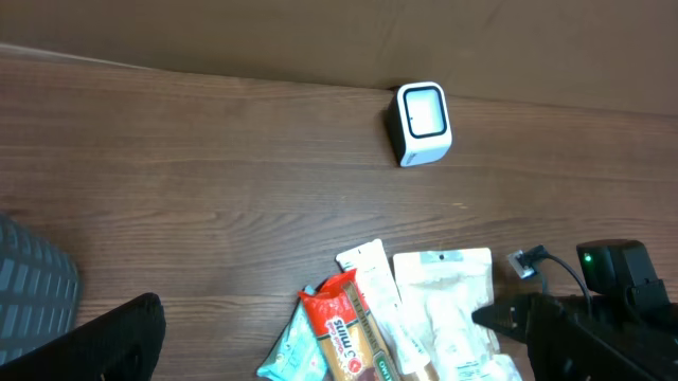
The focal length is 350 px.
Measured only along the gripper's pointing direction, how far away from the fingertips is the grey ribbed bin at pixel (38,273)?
0.207m
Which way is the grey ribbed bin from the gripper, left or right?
left
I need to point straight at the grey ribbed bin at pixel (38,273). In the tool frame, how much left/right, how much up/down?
left 0.313m / down 0.159m
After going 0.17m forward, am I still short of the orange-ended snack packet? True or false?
true
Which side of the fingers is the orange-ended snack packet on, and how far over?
left 0.005m
